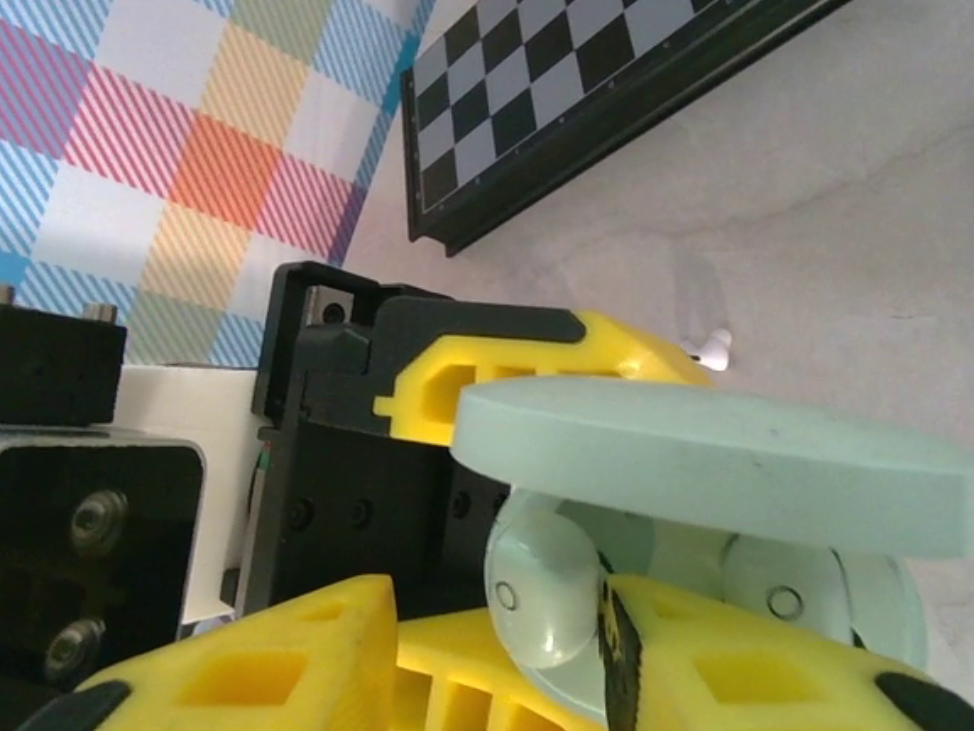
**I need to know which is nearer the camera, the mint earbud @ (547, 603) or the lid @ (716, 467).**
That would be the lid.

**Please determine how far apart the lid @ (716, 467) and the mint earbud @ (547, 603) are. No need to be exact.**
Around 0.04 m, point to point.

